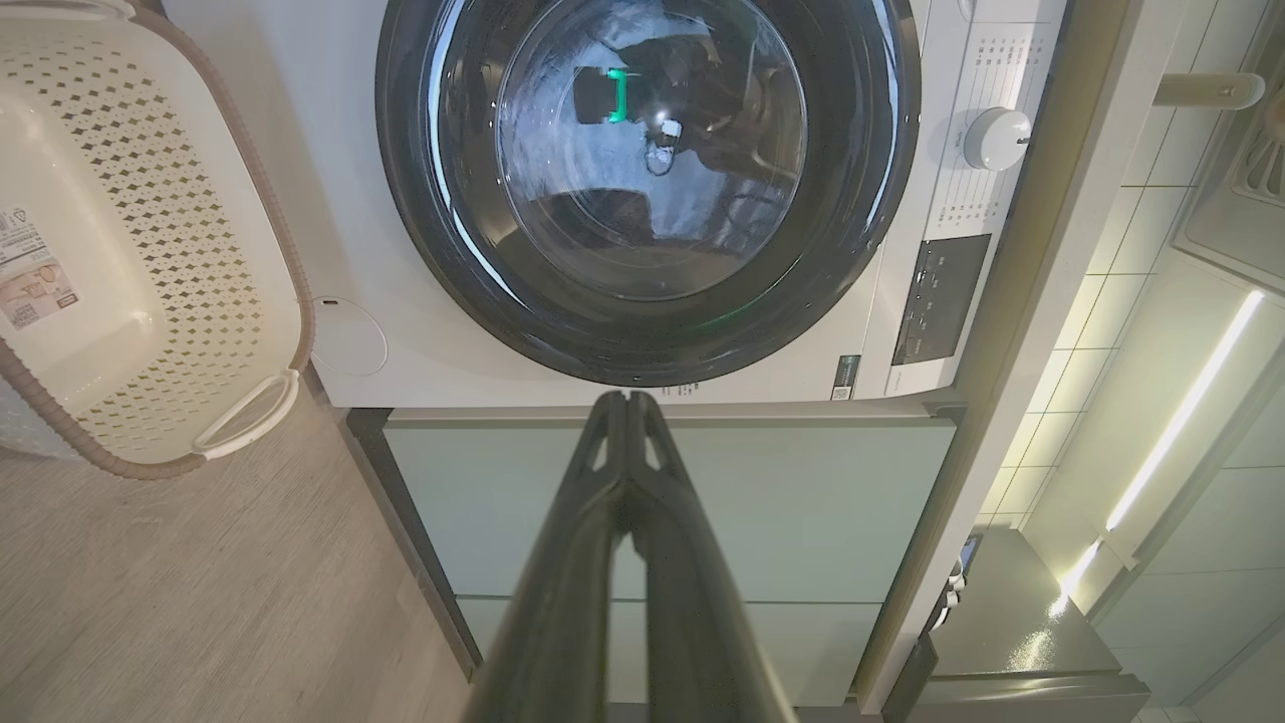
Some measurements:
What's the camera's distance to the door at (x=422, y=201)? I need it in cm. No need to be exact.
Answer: 47
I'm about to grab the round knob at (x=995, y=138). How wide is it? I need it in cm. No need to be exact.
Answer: 6
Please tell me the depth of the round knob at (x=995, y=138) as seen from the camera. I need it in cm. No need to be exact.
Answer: 44
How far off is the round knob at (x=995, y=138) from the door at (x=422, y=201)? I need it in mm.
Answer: 542
